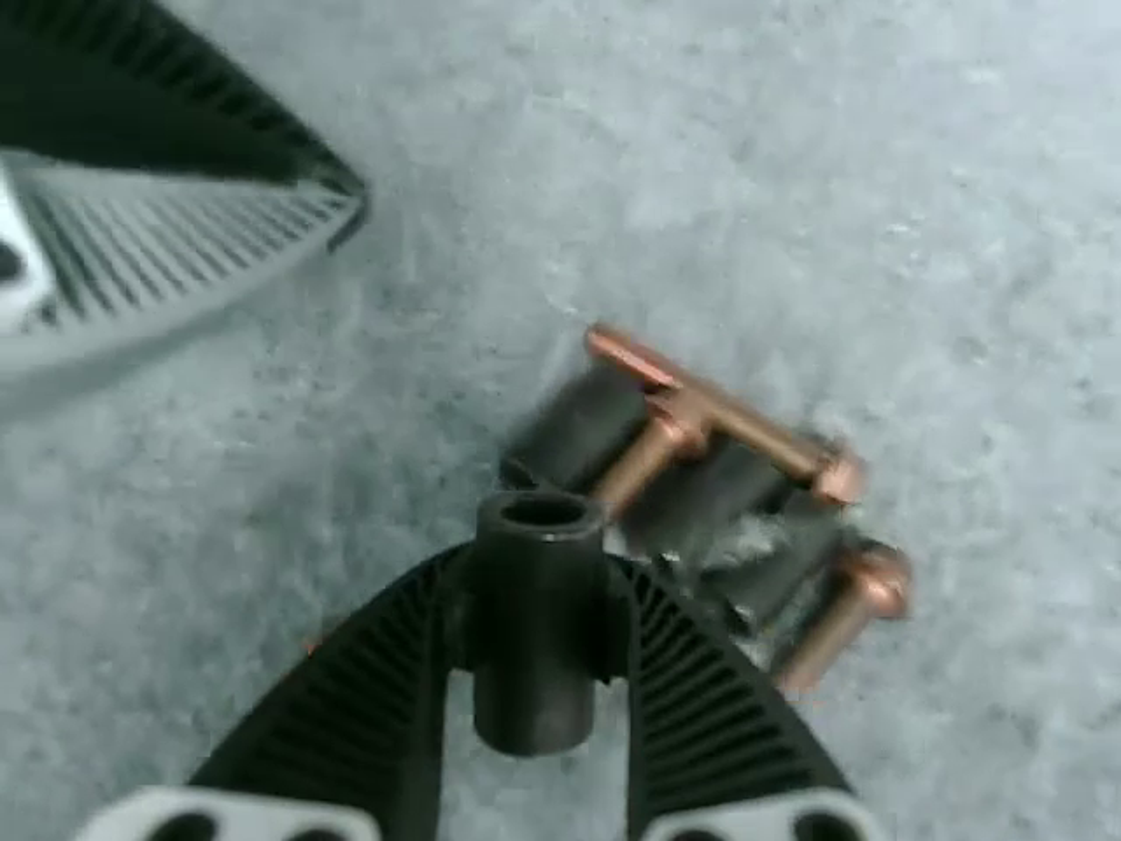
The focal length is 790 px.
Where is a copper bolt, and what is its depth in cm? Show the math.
Location: (831, 472)
Edges: (585, 343), (861, 488)
Size in pixels = sqrt((861 - 585)^2 + (488 - 343)^2) = 312 px
True size: about 7.6 cm
Depth = focal length * true size / size in pixels = 790 * 7.6 / 312 = 19.2 cm
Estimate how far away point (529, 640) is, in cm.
10.8
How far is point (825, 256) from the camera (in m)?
0.237
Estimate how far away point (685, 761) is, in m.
0.083
